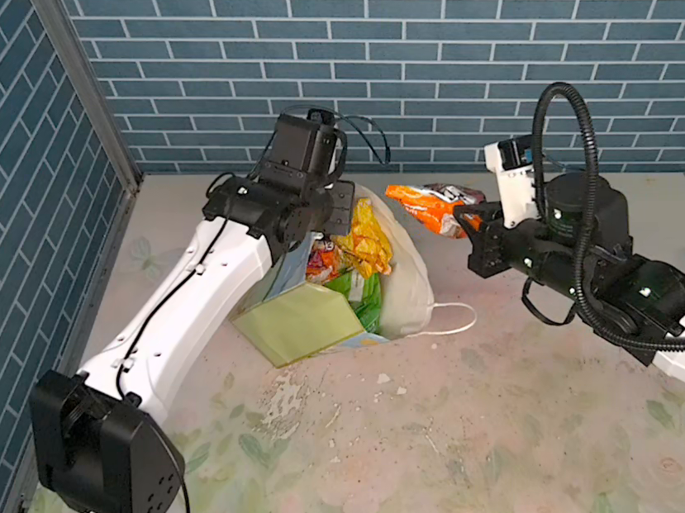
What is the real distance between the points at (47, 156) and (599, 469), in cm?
98.6
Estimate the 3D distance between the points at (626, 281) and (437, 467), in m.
0.463
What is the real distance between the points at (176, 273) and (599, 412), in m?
0.678
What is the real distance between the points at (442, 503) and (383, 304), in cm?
28.9
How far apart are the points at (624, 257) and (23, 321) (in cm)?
87.2
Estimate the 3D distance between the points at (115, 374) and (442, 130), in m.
0.857
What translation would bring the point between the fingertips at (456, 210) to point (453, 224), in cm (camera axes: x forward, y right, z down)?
0.3, -0.4, 1.7
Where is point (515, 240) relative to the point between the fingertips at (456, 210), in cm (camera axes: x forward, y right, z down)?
-9.9, 5.2, 3.5
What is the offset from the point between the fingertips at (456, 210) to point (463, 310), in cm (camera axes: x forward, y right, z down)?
6.3, 1.6, 12.9
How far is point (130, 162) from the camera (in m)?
1.255
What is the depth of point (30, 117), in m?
0.952
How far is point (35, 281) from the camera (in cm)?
96.5
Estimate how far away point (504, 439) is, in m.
0.897
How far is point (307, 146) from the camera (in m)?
0.619
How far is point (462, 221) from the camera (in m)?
0.721
